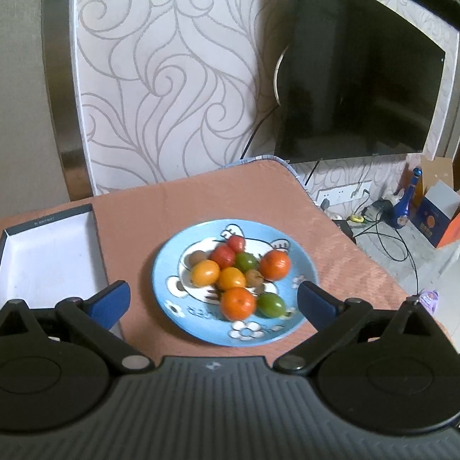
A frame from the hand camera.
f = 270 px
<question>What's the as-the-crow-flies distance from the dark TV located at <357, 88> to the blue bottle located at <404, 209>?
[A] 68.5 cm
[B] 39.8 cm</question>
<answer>[A]</answer>
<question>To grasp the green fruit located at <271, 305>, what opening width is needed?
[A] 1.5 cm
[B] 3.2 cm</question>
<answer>[B]</answer>
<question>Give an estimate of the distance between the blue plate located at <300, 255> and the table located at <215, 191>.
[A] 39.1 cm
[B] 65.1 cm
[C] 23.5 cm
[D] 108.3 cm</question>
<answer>[C]</answer>
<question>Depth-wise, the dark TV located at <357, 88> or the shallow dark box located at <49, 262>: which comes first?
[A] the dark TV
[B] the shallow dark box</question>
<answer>[B]</answer>
